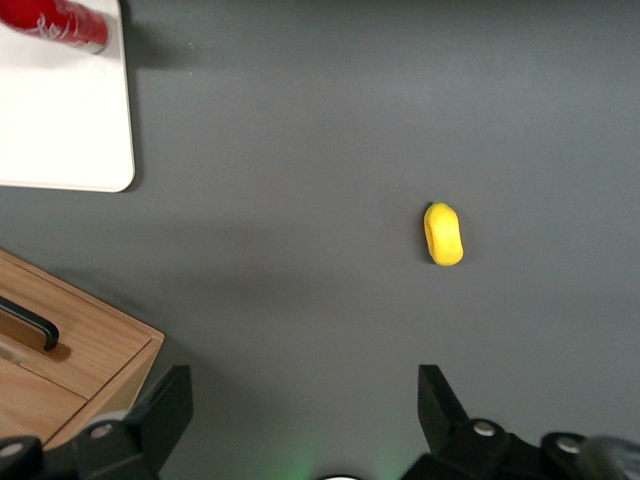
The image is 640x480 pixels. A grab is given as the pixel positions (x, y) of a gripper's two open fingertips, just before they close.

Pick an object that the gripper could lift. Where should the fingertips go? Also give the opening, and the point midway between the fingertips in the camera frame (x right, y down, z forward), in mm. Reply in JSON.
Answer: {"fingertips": [[418, 237], [462, 230]], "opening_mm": 58, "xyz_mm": [154, -9, 513]}

